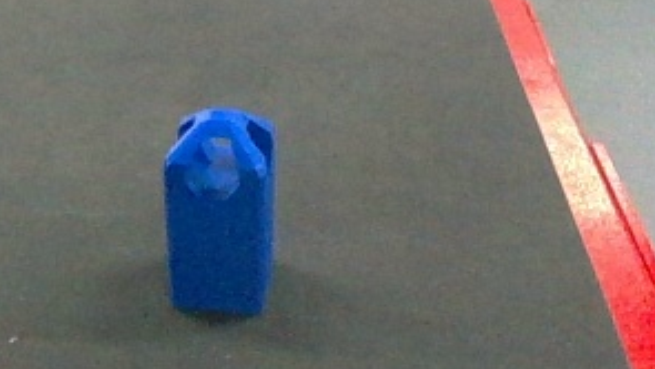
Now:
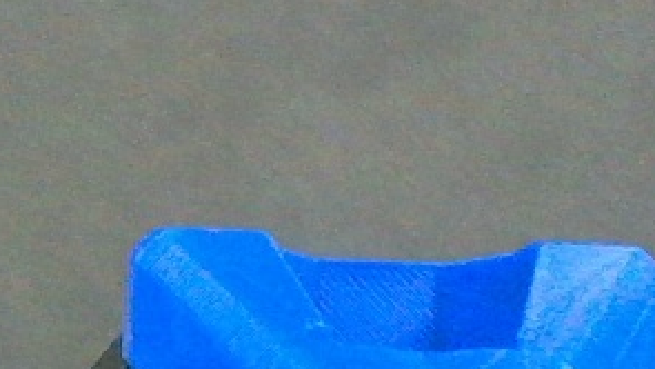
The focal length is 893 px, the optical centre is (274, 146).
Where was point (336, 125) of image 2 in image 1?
[176, 116]
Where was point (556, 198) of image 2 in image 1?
[317, 141]
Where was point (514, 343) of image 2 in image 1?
moved
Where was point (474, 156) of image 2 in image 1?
hidden
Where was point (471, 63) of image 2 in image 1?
[268, 90]
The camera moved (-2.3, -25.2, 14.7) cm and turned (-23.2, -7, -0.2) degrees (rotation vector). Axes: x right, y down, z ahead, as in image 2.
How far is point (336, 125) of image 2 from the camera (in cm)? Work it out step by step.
Same point in image 1: (176, 116)
Lens distortion: small
Corrected for the turn = (176, 116) rotated by (23.2, 7, 0.2) degrees = (283, -272)
Disparity in y = -272 - 125 = -397 px
Pixels from centre = -272 - 146 = -418 px
Depth = (focal length * move down - pixels from centre * move ahead) / disparity = (893 * (-25.2) - (-418) * 14.7) / (-397) = (-22503.6 - (-6144.6)) / (-397) = -16359 / (-397) = 41.2 cm
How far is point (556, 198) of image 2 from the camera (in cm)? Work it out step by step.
Same point in image 1: (317, 141)
Lens distortion: small
Corrected for the turn = (317, 141) rotated by (23.2, 7, 0.2) degrees = (439, -246)
Disparity in y = -246 - 198 = -444 px
Pixels from centre = -246 - 146 = -392 px
Depth = (focal length * move down - pixels from centre * move ahead) / disparity = (893 * (-25.2) - (-392) * 14.7) / (-444) = (-22503.6 - (-5762.4)) / (-444) = -16741.2 / (-444) = 37.7 cm
